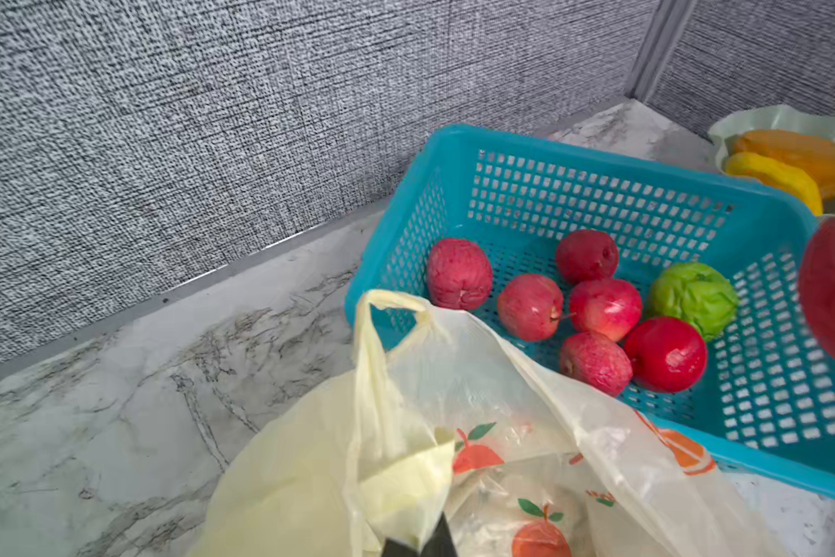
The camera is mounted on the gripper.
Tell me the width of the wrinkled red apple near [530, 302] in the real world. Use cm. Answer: 5.7 cm.
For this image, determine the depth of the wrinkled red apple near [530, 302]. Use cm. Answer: 33.0 cm.
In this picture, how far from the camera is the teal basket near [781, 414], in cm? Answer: 27.0 cm.
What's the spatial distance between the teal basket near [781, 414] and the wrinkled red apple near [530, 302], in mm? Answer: 195 mm.
